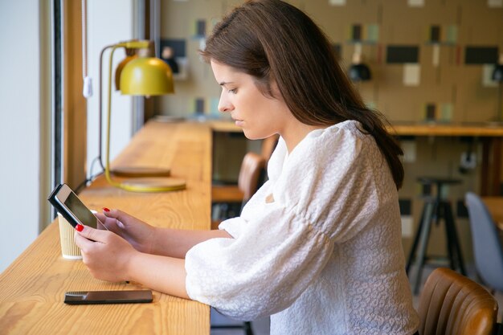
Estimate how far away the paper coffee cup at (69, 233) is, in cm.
137.6
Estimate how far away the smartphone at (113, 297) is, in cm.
113.9
